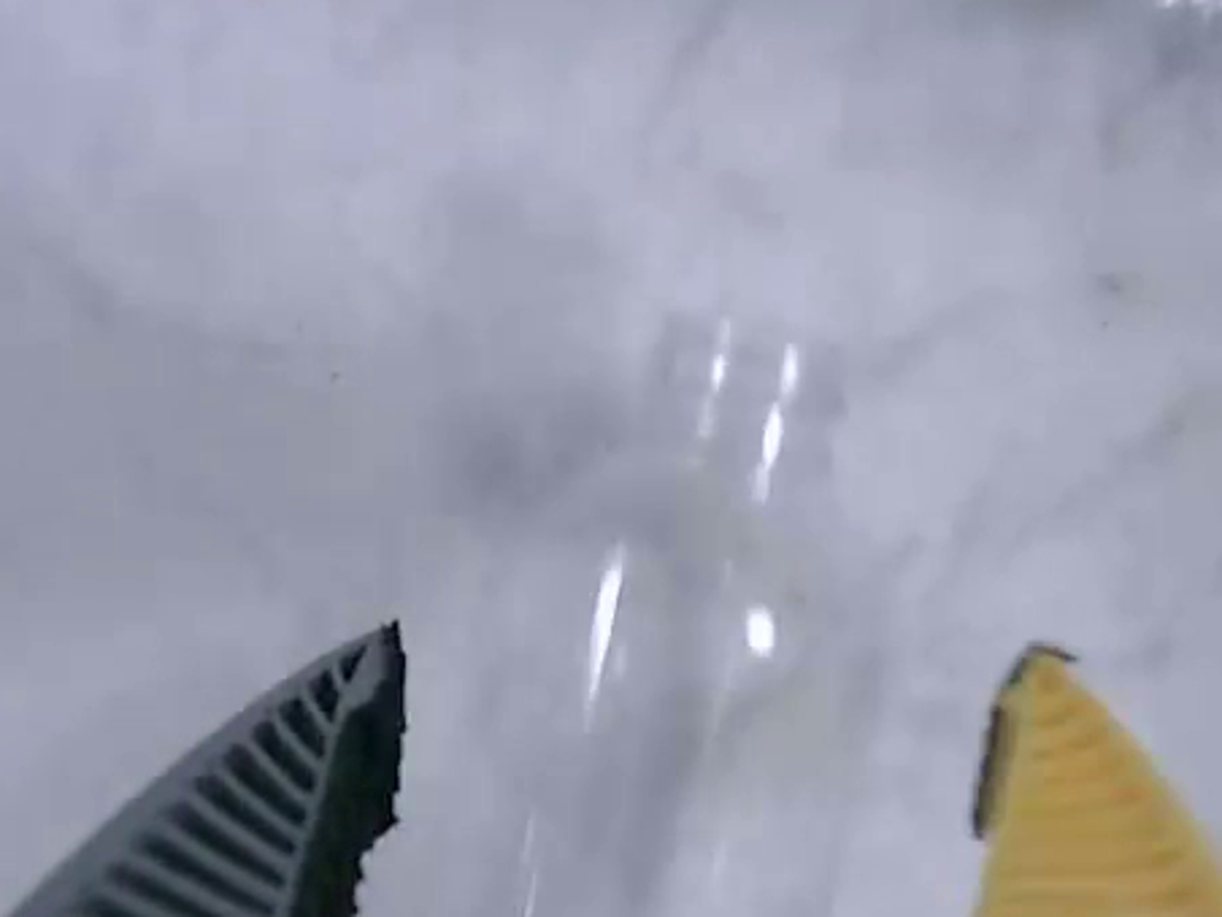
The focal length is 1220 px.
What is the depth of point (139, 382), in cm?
14.2
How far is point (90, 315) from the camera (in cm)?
14.1
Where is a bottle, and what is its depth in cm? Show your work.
Pixel: (674, 691)
Opposite edges: (482, 702), (854, 774)
Apparent span = √((854 − 482)² + (774 − 702)²) = 379 px
Actual span ≈ 4.8 cm
Depth = focal length × actual span ÷ apparent span = 1220 × 4.8 ÷ 379 = 15.5 cm
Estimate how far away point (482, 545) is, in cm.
14.7
